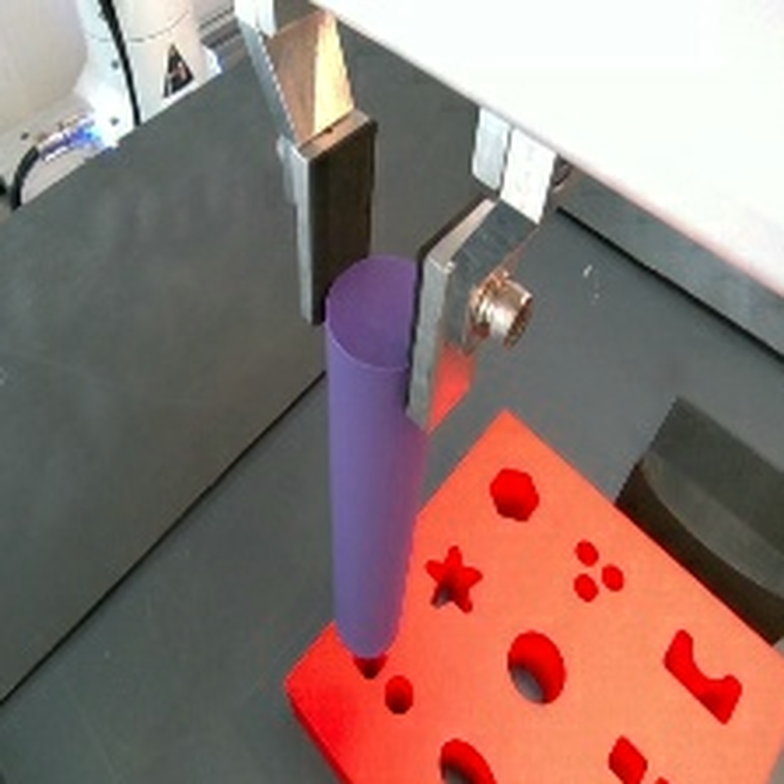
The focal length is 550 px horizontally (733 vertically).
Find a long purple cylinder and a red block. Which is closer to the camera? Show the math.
Long purple cylinder: at (369, 474), depth ≈ 17.6 cm
Red block: at (575, 701), depth ≈ 33.1 cm
Depths: 17.6 < 33.1
Closer to the camera: long purple cylinder
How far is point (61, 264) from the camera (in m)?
0.39
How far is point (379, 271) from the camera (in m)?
0.16
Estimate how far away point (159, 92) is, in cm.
53.9
